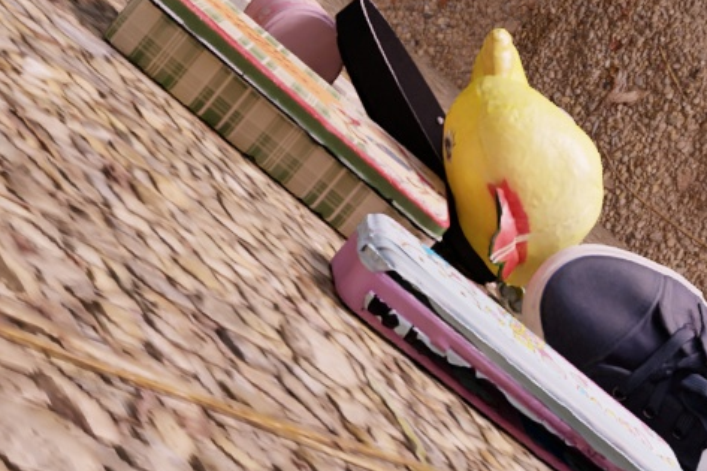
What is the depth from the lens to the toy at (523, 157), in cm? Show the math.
Opposite edges: (474, 60), (599, 220)
Real span across the view ≈ 12.7 cm
Span in pixels = √((599 - 474)² + (220 - 60)²) = 203 px
Focal length ≈ 1370 px
Distance from the camera = focal length · real span / span in pixels = 1370 · 12.7 / 203 = 85.7 cm
